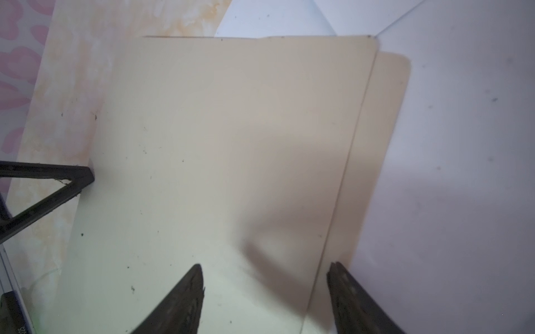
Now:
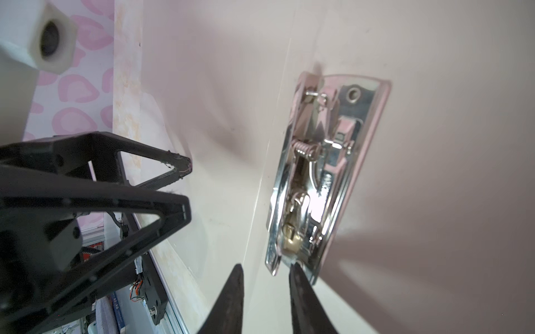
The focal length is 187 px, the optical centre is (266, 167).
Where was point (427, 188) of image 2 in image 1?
[258, 232]
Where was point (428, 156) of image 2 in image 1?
[256, 213]
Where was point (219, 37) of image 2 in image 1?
[138, 126]
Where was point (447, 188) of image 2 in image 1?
[266, 231]
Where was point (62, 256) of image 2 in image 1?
out of view
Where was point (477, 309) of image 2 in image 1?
[290, 306]
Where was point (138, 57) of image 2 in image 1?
[57, 125]
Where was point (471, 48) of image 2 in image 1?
[264, 158]
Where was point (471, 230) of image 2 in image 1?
[279, 255]
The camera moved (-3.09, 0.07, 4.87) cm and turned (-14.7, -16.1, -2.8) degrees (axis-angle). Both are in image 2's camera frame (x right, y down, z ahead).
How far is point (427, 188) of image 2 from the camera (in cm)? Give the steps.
Same point in image 1: (258, 232)
Lens distortion: small
Without the rotation = (258, 232) rotated by (14.7, 16.1, 2.8) degrees = (309, 183)
Parallax in x = 309 - 427 = -118 px
Pixels from centre = 309 - 266 = 43 px
Depth = (focal length × move right - pixels from centre × move ahead) / parallax = (187 × (-3.09) - 43 × 4.87) / (-118) = (-577.83 - 209.41) / (-118) = -787.24 / (-118) = 6.7 cm
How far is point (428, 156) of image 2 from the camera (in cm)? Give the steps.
Same point in image 1: (256, 213)
Lens distortion: small
Without the rotation = (256, 213) rotated by (14.7, 16.1, 2.8) degrees = (308, 165)
Parallax in x = 308 - 428 = -120 px
Pixels from centre = 308 - 266 = 42 px
Depth = (focal length × move right - pixels from centre × move ahead) / parallax = (187 × (-3.09) - 42 × 4.87) / (-120) = (-577.83 - 204.54) / (-120) = -782.37 / (-120) = 6.5 cm
